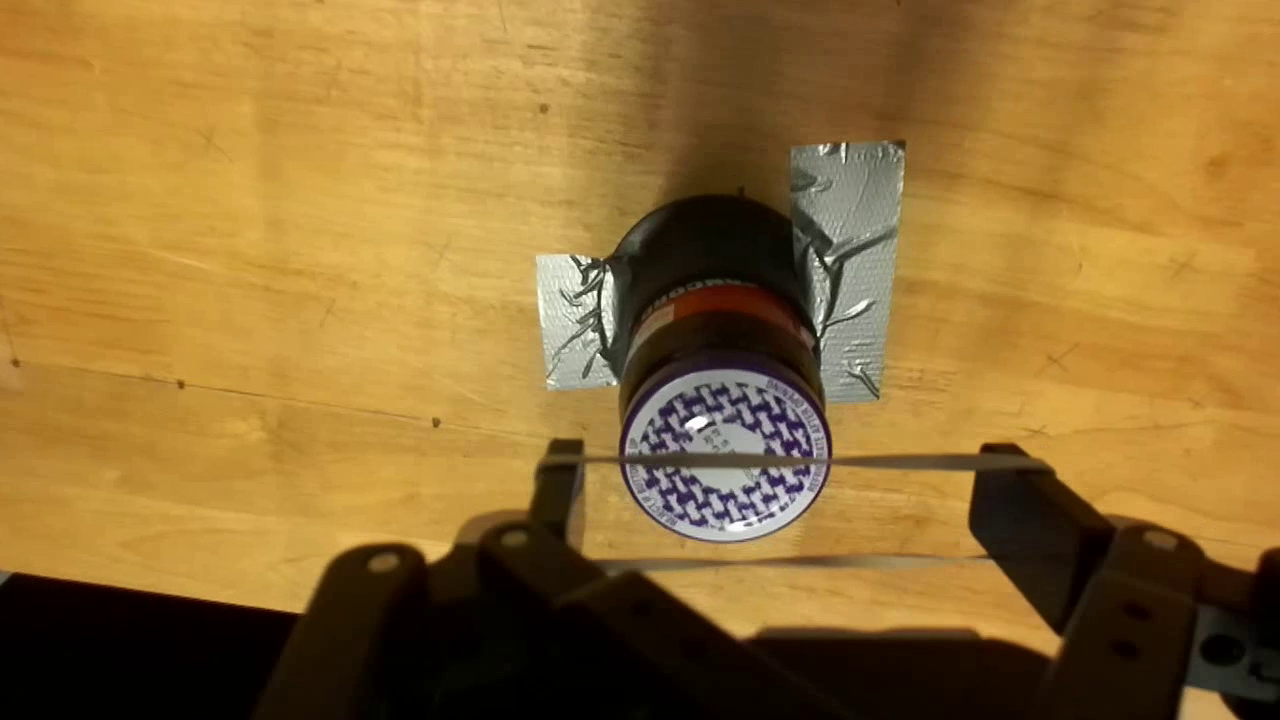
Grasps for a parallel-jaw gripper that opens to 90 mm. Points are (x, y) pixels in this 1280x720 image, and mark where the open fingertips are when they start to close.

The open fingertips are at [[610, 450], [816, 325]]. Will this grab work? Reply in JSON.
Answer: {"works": true}

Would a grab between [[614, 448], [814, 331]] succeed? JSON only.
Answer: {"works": true}

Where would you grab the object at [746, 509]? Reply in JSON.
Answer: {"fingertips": [[590, 396], [850, 373]]}

